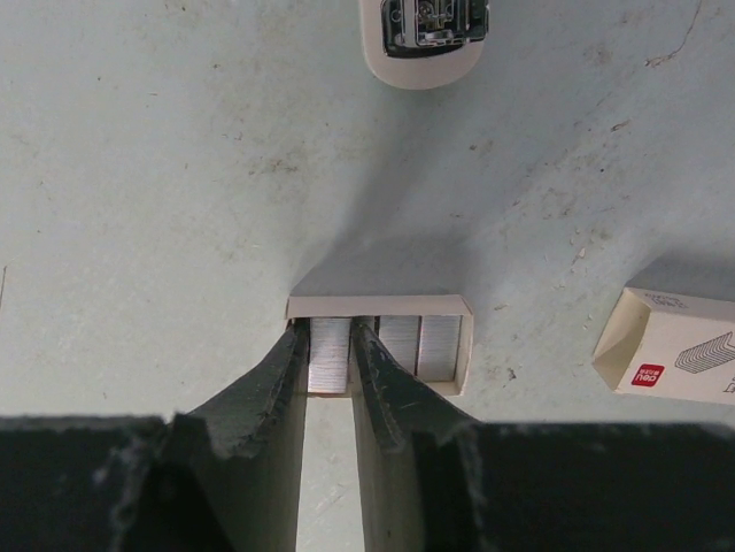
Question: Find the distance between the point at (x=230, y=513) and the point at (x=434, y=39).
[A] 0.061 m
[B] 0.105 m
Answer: B

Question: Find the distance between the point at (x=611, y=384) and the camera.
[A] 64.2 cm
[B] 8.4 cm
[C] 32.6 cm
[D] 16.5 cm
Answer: D

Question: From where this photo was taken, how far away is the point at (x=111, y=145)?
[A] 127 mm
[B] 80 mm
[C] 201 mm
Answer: A

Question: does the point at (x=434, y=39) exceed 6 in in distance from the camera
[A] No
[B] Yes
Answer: A

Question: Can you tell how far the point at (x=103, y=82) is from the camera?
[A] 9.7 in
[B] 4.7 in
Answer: B

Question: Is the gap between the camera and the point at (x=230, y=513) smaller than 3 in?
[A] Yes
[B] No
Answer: A

